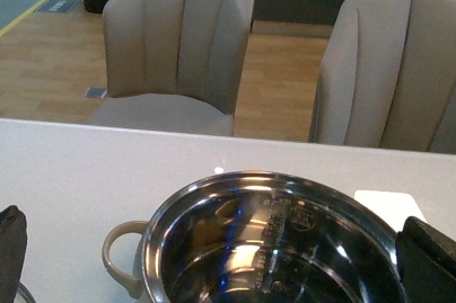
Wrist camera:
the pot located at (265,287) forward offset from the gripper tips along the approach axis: 9.5 inches
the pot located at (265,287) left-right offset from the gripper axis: Right 3.6 inches
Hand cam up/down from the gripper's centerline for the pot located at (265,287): Down
